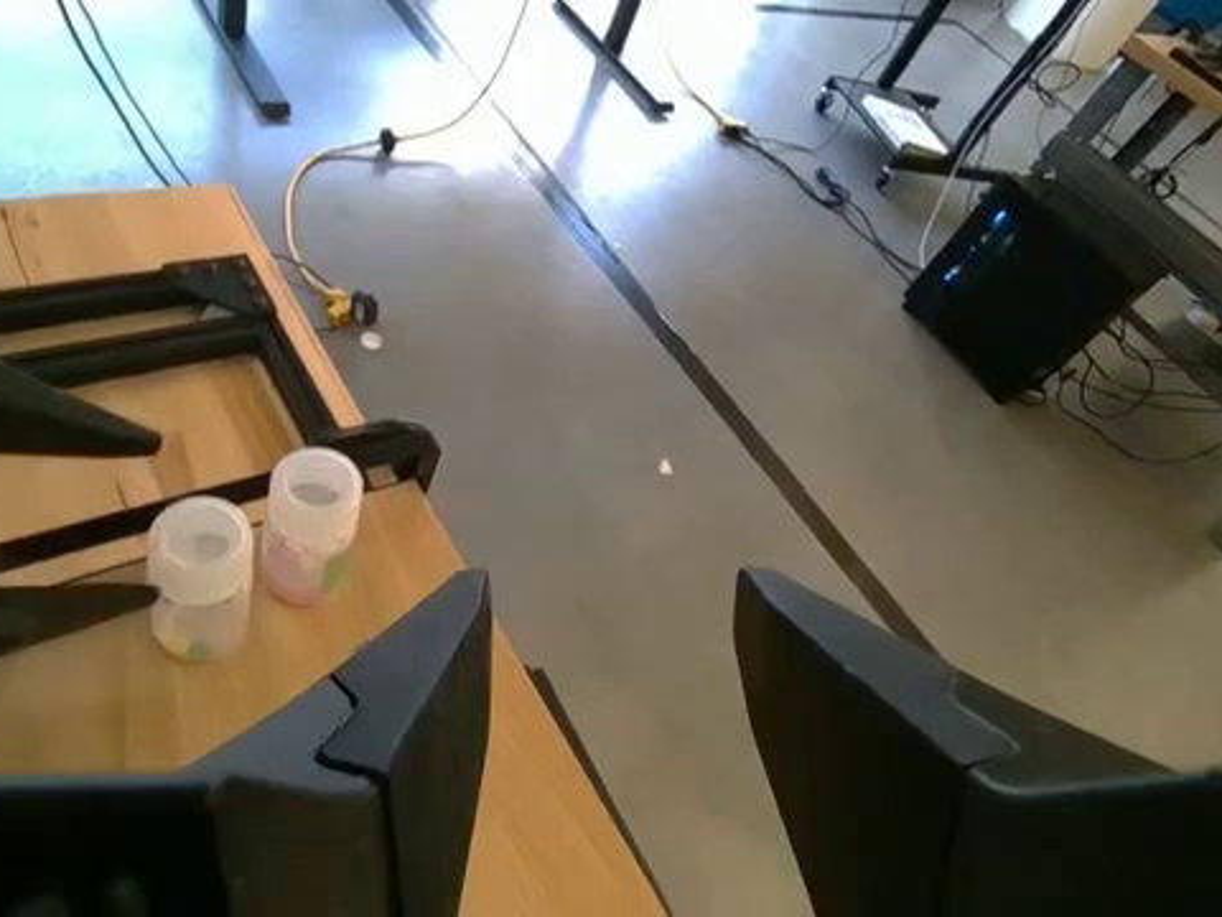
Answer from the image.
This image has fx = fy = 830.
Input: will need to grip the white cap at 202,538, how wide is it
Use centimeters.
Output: 3.3 cm, roughly.
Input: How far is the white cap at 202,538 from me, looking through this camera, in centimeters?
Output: Depth: 28.9 cm.
